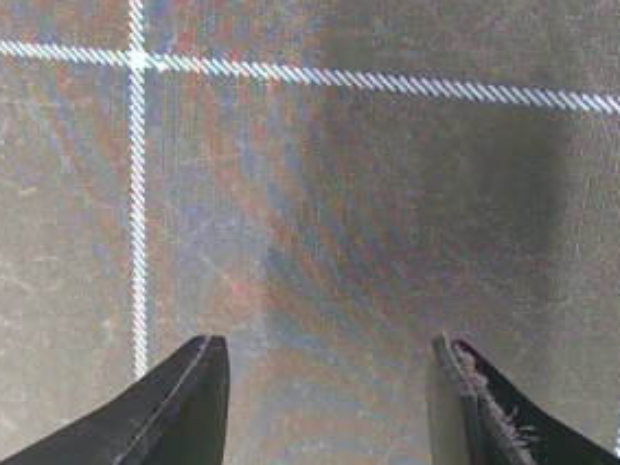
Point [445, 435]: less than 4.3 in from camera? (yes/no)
No.

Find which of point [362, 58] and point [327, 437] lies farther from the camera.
Point [327, 437].

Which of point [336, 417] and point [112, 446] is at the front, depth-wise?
Point [112, 446].

